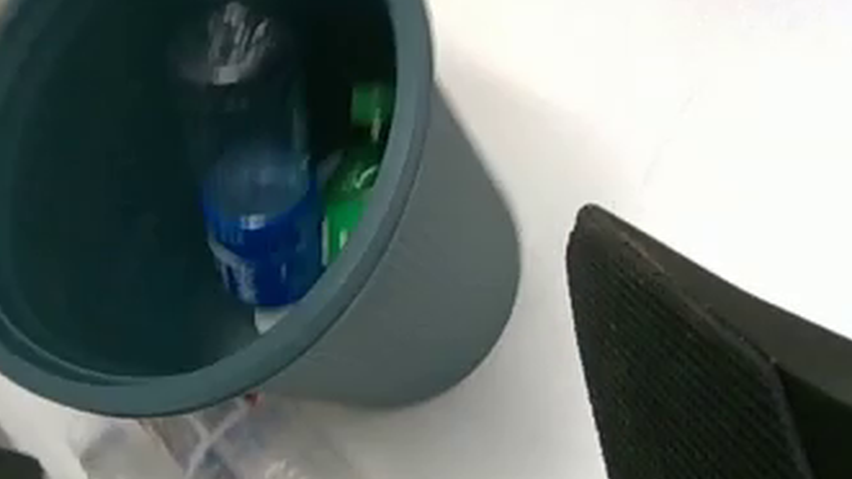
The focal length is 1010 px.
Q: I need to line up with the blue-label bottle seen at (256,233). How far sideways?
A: left: 0.8 in
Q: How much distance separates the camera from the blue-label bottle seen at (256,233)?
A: 20.2 in
